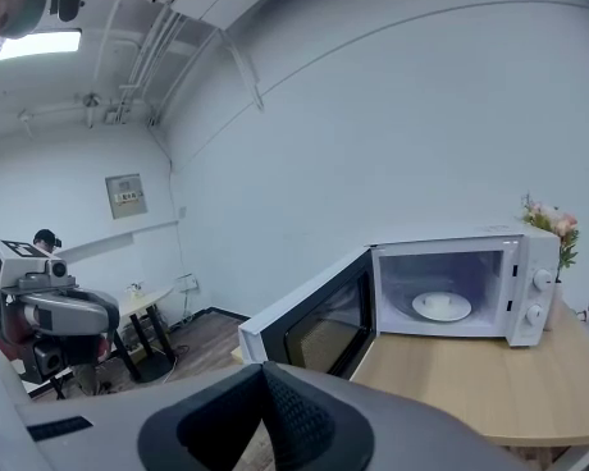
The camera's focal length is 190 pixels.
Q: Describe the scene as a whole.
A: A white microwave stands with its door open on a light wooden table, and there is a white plate inside it and some flowers beside it. Dark gripper fingers reach in from the bottom of the view. On the left are robotic equipment, a person in a dark cap and a small table in a room with pale walls and exposed pipes on the ceiling.
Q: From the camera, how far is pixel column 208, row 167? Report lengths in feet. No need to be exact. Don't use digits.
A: Seven feet
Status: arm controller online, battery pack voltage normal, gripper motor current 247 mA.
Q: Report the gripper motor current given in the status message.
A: The gripper motor current is 247 mA.
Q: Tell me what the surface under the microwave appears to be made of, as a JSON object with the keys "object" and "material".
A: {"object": "tabletop", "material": "wood or wood-effect laminate"}
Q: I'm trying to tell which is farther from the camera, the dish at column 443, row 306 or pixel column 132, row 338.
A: Pixel column 132, row 338
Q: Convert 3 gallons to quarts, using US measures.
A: 12 quarts
